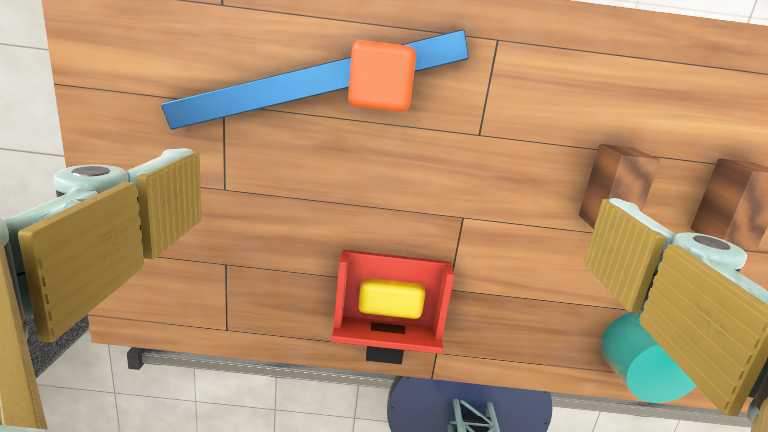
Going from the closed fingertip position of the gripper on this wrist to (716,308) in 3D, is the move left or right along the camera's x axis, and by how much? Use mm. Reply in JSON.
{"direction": "right", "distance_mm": 88}

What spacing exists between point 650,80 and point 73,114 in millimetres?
697

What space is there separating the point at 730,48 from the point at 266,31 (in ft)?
1.74

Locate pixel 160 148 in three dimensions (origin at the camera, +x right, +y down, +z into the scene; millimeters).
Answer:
(-282, -85, 563)

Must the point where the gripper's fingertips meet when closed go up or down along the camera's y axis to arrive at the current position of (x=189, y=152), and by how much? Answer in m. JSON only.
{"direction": "up", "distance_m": 0.023}

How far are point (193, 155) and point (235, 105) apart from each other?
1.185 ft

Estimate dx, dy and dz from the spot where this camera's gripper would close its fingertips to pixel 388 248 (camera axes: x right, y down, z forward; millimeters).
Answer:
(0, 47, 407)

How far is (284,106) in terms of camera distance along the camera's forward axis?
54.1cm

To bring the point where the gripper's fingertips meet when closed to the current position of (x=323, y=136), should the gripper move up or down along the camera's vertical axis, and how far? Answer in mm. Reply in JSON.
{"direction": "up", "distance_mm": 96}

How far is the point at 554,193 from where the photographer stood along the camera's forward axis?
1.885 ft

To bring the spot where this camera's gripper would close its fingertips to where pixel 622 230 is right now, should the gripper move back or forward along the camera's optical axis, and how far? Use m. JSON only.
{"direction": "back", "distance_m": 0.022}

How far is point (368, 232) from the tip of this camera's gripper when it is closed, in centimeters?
40.1

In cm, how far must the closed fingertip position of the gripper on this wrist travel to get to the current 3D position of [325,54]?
37.6

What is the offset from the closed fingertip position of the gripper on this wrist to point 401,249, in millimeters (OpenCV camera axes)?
(18, 49, 407)

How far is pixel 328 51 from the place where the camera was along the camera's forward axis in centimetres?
51.7

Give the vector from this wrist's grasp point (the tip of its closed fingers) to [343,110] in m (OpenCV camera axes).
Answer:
(-0.056, -0.125, 0.342)

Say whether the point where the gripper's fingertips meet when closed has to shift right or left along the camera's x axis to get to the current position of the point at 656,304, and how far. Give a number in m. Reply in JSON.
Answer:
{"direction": "right", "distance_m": 0.087}

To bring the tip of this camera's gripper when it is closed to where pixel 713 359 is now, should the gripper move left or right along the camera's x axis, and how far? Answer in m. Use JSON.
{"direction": "right", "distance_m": 0.087}

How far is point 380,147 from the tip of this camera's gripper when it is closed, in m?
0.37

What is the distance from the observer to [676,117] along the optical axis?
537mm
